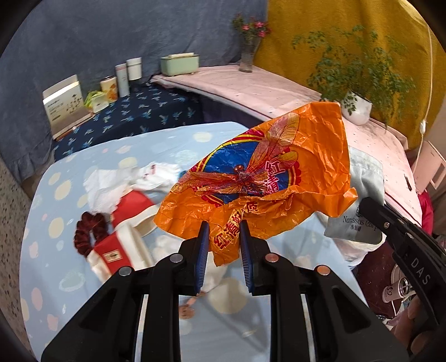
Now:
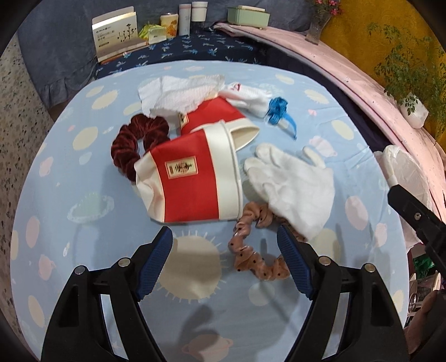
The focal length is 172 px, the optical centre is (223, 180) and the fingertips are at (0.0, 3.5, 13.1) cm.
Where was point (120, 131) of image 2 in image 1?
[76, 227]
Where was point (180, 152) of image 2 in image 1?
[109, 247]
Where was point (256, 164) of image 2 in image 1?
[164, 240]
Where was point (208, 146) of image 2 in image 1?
[121, 243]
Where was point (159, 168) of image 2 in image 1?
[102, 256]
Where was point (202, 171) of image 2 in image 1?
[123, 257]
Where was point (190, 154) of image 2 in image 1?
[114, 248]
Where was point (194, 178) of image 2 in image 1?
[120, 261]
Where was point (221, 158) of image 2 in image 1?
[129, 249]
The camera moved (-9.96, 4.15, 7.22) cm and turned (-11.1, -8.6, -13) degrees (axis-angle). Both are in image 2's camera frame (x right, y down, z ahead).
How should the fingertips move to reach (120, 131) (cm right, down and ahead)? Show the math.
Same point in image 1: (76, 227)
Lens distortion: too large to triangulate
Estimated depth: about 17.8 cm
Right of the camera: about -12.7 cm
Down from the camera: about -6.1 cm
Offset = (right, down, depth) - fingertips = (-12.7, -6.1, 17.8) - (0.0, 3.5, 13.1) = (-12.7, -9.6, 4.7) cm
Would closing now pinch that exact spot? no
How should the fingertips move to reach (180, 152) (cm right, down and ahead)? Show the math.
Same point in image 1: (109, 247)
Lens distortion: too large to triangulate
Estimated depth: about 13.8 cm
Right of the camera: about -3.6 cm
Down from the camera: about -2.3 cm
Offset = (right, down, depth) - fingertips = (-3.6, -2.3, 13.8) - (0.0, 3.5, 13.1) = (-3.6, -5.8, 0.7) cm
Would closing now pinch that exact spot? no
